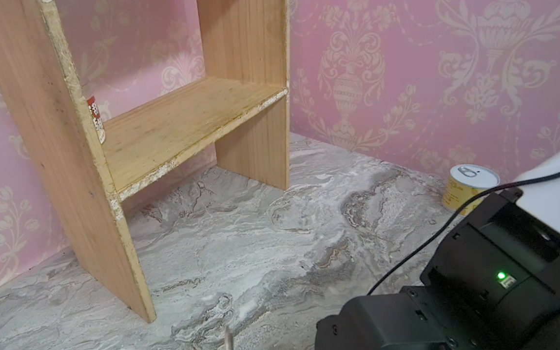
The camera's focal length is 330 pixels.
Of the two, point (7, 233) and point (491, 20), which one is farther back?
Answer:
point (491, 20)
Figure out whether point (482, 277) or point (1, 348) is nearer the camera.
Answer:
point (482, 277)
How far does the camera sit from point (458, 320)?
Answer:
22.9 cm
